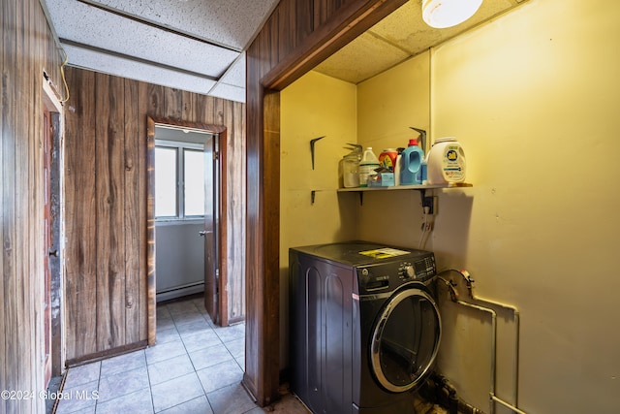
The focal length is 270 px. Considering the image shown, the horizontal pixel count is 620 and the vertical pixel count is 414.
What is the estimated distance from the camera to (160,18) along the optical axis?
5.24 ft

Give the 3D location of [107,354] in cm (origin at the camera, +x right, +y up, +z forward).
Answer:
(-175, -127, 231)

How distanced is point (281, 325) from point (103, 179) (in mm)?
1941

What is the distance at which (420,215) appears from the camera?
1872 millimetres

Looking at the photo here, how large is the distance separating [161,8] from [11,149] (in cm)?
106

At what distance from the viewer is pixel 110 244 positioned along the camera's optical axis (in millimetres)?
2336

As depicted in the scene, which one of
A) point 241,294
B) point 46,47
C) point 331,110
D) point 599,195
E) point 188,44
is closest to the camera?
point 599,195

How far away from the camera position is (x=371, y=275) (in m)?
1.33

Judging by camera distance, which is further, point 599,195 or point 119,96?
point 119,96

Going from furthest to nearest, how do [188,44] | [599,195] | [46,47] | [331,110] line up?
[331,110], [188,44], [46,47], [599,195]

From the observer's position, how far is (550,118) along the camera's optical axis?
1.30 meters

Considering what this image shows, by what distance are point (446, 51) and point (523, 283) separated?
56.9 inches

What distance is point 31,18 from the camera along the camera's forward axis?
1278 mm

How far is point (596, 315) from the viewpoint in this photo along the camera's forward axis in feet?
3.84

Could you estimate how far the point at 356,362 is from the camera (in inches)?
52.0

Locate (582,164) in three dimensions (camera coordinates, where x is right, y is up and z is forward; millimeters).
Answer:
(1236, 193, 1213)

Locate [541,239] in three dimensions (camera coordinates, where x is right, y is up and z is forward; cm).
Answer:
(116, -16, 134)

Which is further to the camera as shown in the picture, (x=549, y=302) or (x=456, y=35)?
(x=456, y=35)

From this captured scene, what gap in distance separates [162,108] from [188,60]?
670 millimetres

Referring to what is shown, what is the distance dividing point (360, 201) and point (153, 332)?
2.26 m

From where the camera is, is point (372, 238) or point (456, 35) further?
point (372, 238)

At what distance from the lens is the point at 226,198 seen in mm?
2871

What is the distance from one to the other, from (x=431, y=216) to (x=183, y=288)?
3.39 m
